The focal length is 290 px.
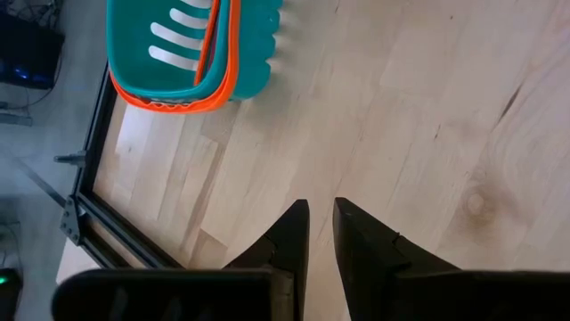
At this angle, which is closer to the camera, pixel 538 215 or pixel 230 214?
pixel 538 215

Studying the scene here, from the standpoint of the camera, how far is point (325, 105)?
0.919 ft

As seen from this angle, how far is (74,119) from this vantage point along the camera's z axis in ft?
7.178

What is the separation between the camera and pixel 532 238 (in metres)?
0.201

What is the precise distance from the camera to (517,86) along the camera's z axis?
8.19 inches

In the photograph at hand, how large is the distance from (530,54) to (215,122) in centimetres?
29.8

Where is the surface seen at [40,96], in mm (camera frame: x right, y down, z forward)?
(-2130, -573, 2457)

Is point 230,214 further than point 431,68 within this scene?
Yes

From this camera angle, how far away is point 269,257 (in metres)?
0.063

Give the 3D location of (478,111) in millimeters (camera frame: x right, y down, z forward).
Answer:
(147, -39, 219)

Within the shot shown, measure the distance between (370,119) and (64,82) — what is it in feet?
9.251

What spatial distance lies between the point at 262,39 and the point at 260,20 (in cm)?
1.7

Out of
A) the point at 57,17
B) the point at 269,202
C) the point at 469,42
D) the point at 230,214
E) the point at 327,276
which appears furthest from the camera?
the point at 57,17

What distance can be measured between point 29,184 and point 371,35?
3.252 metres

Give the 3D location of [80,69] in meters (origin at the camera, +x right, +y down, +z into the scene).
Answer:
(-1.577, -0.717, 2.173)

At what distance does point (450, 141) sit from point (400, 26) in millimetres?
108

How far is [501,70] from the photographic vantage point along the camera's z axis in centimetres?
21.3

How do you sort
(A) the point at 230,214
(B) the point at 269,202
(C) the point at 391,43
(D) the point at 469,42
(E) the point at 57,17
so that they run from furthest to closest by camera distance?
1. (E) the point at 57,17
2. (A) the point at 230,214
3. (B) the point at 269,202
4. (C) the point at 391,43
5. (D) the point at 469,42

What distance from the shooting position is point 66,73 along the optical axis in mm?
2276

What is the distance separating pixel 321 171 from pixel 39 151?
305.5 cm

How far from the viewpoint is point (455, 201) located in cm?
22.5

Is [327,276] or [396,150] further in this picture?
[327,276]

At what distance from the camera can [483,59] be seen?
0.218 metres
